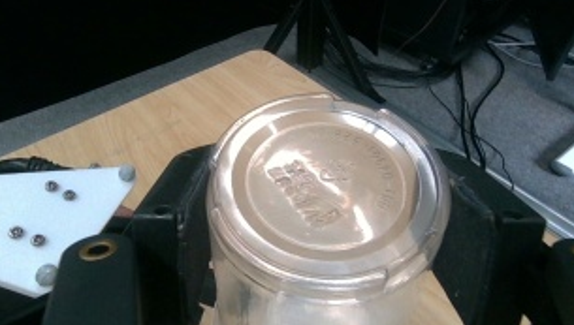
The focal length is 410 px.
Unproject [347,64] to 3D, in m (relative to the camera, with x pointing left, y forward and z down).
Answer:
(-0.221, 1.505, -0.360)

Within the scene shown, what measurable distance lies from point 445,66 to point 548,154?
1.707 feet

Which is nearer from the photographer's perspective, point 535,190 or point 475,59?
point 535,190

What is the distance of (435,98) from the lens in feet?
5.045

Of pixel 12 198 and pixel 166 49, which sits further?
pixel 166 49

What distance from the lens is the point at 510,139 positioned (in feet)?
4.523

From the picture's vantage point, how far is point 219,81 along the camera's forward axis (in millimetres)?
576

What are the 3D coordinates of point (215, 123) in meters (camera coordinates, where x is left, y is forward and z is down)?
(0.090, 0.514, -0.050)

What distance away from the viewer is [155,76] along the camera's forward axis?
1.490m

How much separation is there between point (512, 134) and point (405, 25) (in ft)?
1.825

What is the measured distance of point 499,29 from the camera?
1.708 m

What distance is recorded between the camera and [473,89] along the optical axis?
158.1 centimetres

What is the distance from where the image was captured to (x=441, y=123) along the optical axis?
1442 mm

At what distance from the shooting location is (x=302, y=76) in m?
0.587

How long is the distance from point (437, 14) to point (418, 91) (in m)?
0.282

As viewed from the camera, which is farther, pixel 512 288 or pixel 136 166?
pixel 136 166

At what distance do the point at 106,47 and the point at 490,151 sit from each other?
129.2 centimetres

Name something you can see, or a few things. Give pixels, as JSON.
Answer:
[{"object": "topmost cup", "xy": [328, 188]}]
